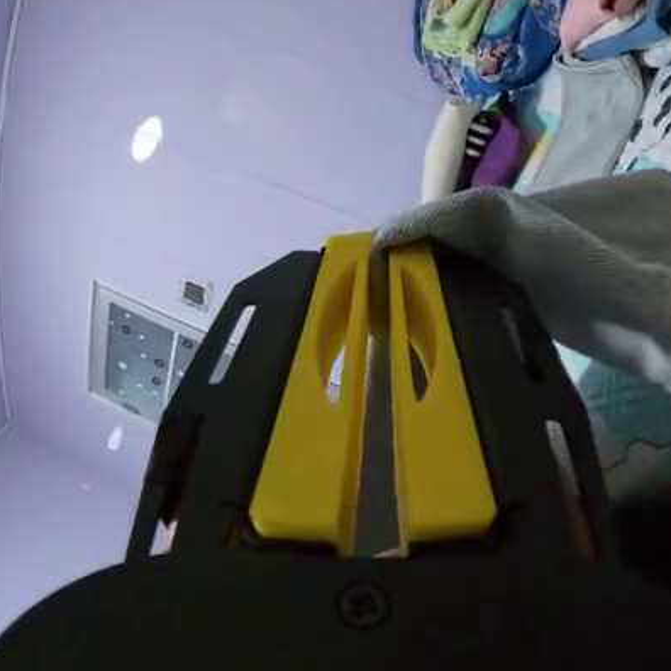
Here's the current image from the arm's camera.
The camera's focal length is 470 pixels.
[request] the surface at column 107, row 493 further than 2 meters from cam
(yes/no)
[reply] Yes.
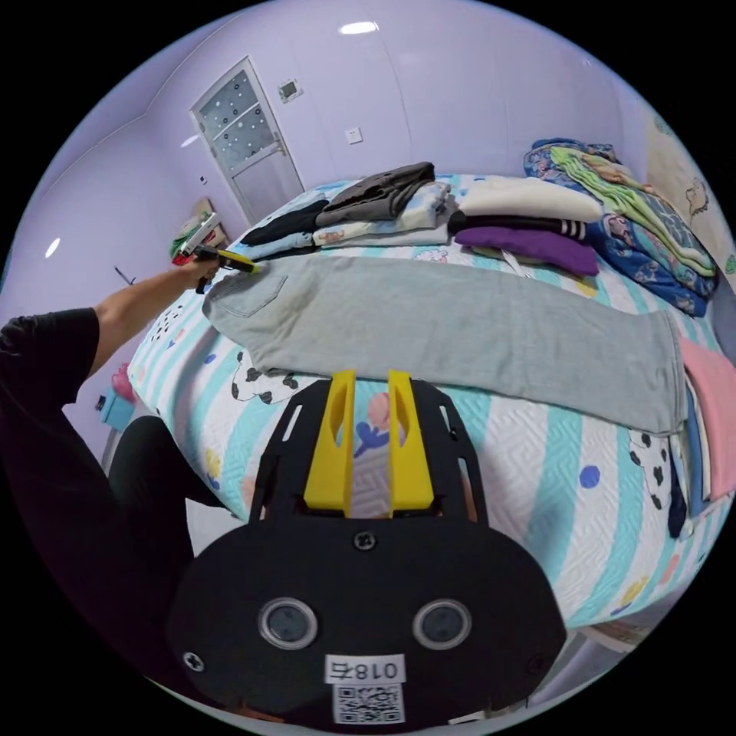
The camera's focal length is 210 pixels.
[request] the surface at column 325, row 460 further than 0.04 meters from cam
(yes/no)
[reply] Yes.
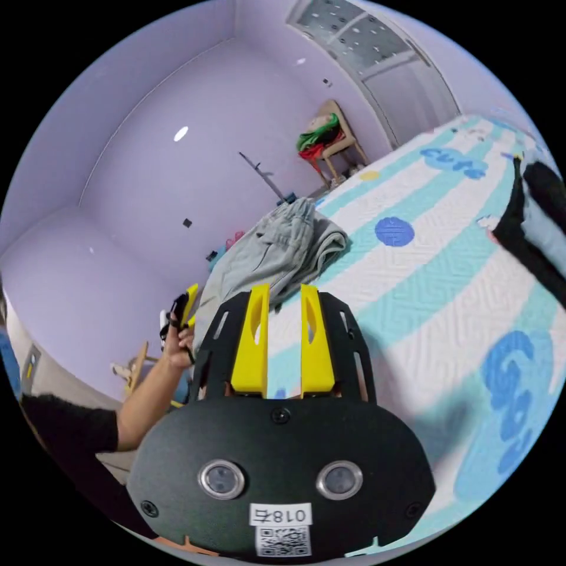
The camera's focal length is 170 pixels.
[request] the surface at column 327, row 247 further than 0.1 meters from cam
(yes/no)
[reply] Yes.
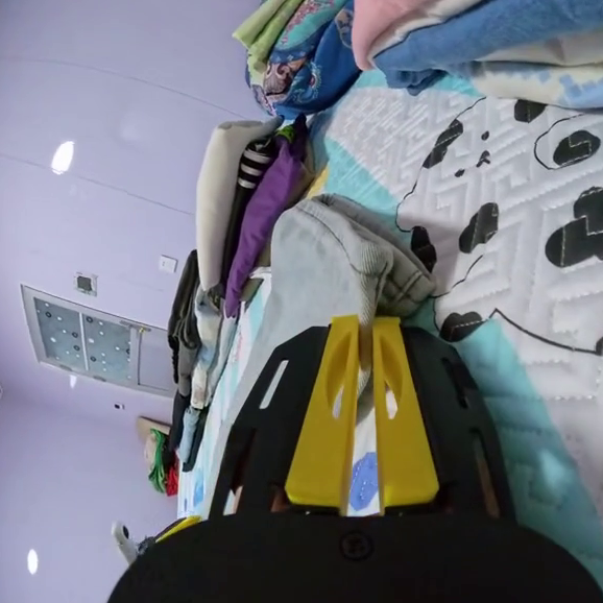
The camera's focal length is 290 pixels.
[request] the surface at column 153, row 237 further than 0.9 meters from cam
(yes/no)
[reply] Yes.
